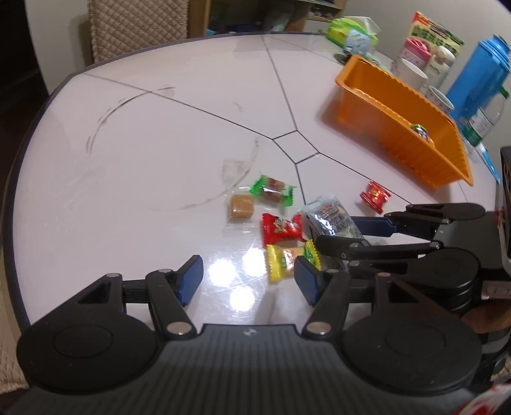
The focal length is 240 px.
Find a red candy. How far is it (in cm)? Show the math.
Location: (277, 229)
Opposite edges: (262, 229), (302, 227)
Size in pixels = √((302 - 262)² + (229 - 227)²) = 40 px
Real size ≈ 3.7 cm
Distance = focal length · real size / size in pixels = 240 · 3.7 / 40 = 22.2 cm
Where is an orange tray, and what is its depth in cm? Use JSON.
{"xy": [401, 107], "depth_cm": 40.0}
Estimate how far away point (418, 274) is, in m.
0.104
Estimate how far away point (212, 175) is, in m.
0.252
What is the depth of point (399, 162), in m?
0.327
